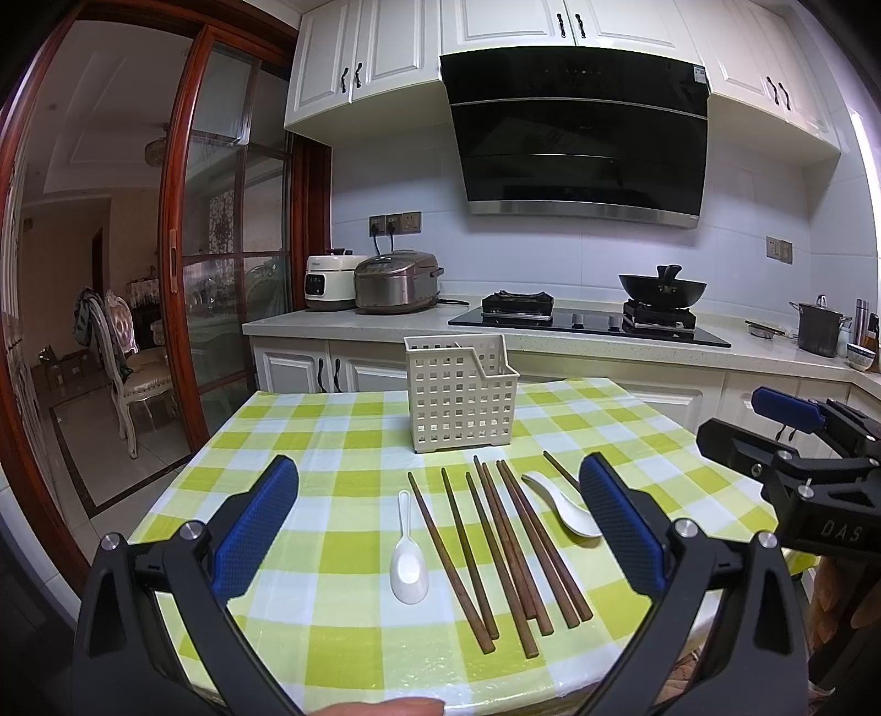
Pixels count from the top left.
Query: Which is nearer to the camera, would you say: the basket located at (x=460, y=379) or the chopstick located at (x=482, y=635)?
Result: It looks like the chopstick is nearer.
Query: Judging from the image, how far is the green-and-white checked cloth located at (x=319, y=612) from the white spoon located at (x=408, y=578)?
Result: Estimated: 81 mm.
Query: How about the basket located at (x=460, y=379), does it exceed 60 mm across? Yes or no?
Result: Yes
